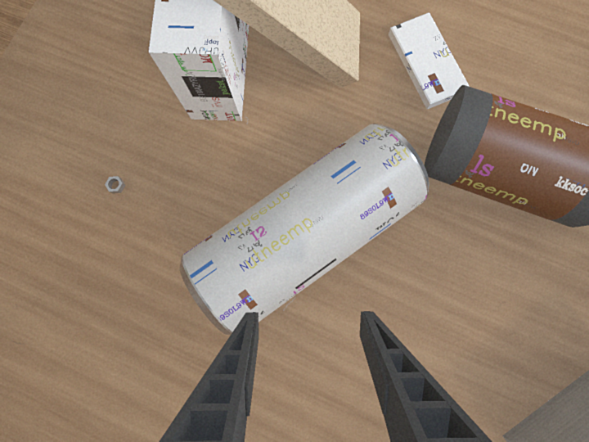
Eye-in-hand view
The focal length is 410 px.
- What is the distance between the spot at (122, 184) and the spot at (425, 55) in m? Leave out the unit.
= 0.210
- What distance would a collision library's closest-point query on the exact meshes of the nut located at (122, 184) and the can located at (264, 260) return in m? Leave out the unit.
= 0.069
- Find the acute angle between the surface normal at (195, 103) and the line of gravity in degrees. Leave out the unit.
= 90
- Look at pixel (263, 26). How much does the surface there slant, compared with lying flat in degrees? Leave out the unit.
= 90
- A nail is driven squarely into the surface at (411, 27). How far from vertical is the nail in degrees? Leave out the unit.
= 0
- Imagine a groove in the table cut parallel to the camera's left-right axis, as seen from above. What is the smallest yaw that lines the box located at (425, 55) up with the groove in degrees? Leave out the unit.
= 68
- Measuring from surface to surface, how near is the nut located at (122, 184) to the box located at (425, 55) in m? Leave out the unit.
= 0.198
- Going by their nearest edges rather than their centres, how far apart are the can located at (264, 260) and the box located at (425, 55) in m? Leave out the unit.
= 0.045
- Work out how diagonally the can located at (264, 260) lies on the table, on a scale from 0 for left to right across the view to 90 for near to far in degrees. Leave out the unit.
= 36
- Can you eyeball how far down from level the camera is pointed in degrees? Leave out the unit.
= 79
